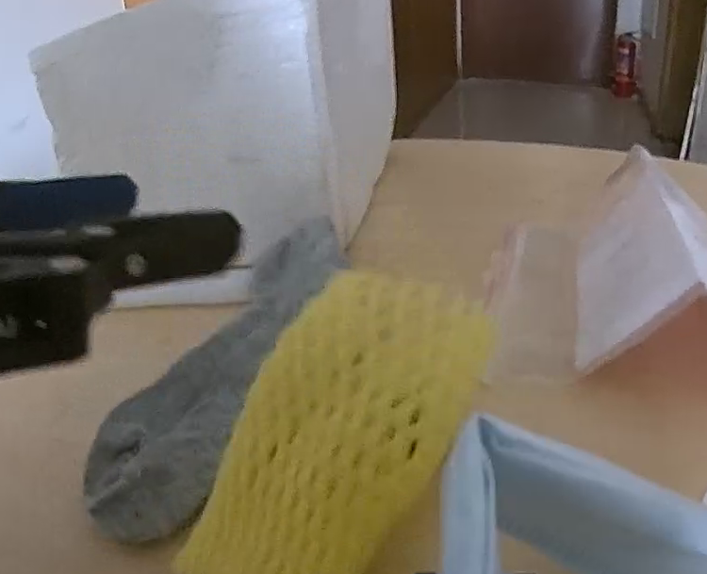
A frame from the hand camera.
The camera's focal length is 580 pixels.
Pixel 494,300 sits 27cm from the camera.
Pixel 199,474 has a depth from the camera of 19cm.
The estimated depth of pixel 255,570 from the camera is 14cm.
In this photo, of pixel 510,385 and pixel 376,404, the more distant one is pixel 510,385.
In camera coordinates, pixel 596,98 has a depth of 328cm.
Measured from the camera, pixel 81,193 is 19cm away.
